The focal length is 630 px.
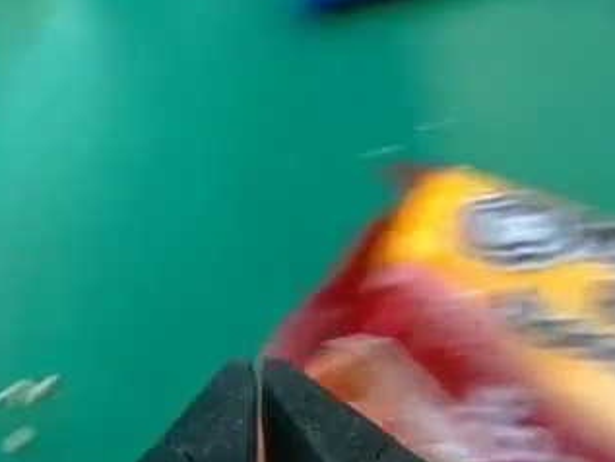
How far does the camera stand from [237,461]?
0.067 m

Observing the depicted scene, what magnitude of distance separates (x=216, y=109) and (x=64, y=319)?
88 mm

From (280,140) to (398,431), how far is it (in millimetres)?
111

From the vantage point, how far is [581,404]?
115mm

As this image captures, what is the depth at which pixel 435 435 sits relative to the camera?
0.116m

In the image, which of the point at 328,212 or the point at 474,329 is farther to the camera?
the point at 328,212

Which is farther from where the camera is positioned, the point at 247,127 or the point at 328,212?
the point at 247,127

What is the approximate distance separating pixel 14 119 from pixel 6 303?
8.1 centimetres

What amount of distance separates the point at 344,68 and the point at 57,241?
11.1 cm

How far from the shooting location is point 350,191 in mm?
189

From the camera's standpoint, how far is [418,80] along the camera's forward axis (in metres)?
0.214

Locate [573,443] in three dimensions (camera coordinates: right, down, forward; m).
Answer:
(0.044, 0.036, 0.112)

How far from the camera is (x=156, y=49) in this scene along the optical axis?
0.774 ft

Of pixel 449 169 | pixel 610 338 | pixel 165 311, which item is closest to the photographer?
pixel 610 338

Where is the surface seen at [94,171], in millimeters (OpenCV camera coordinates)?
(-71, -20, 201)

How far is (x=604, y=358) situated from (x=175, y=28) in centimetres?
18.9

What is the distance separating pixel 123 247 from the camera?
18.2 centimetres

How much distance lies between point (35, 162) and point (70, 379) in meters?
0.086

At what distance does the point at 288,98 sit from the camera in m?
0.214

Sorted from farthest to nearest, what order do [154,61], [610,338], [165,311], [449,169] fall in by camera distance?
[154,61]
[449,169]
[165,311]
[610,338]

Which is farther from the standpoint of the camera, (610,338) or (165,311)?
(165,311)

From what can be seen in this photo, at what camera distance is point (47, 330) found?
16.6 centimetres

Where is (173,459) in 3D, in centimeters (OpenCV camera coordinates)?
(-1.5, 2.5, 6.6)
